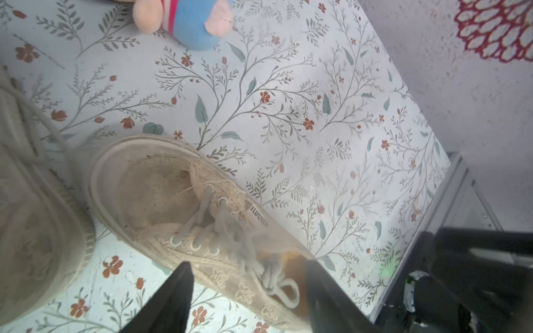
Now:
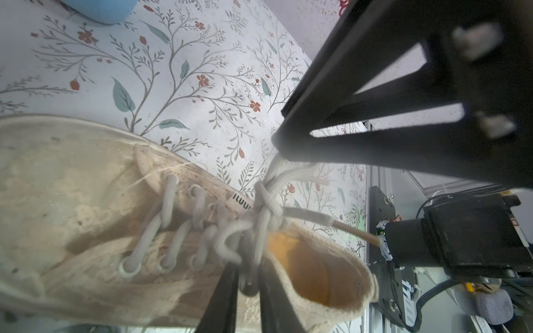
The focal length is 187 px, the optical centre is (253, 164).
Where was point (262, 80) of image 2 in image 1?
[324, 97]
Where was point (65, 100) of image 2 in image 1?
[167, 112]
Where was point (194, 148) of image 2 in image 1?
[243, 158]
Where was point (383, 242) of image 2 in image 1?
[409, 292]
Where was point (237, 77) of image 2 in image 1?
[298, 93]
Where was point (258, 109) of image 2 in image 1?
[311, 127]
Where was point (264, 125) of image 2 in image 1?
[312, 144]
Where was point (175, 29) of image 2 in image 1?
[252, 47]
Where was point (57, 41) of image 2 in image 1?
[168, 66]
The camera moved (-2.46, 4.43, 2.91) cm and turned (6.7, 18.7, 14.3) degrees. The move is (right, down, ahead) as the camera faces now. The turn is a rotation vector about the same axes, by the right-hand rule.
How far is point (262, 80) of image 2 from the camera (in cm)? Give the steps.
In image 1: (324, 97)
Lens distortion: small, but non-square pixels can throw off triangulation
Depth: about 27.6 cm
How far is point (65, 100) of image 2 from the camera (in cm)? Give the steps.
In image 1: (167, 112)
Lens distortion: small
With the camera's turn undone = (167, 112) rotated by (-6.7, -18.7, -14.3) degrees = (69, 161)
Disparity in y = 161 - 100 = 61 px
Pixels from centre = 161 - 164 = -3 px
Depth = (focal length * move down - pixels from centre * move ahead) / disparity = (187 * 4.43 - (-3) * 2.91) / 61 = (828.41 - (-8.73)) / 61 = 837.14 / 61 = 13.7 cm
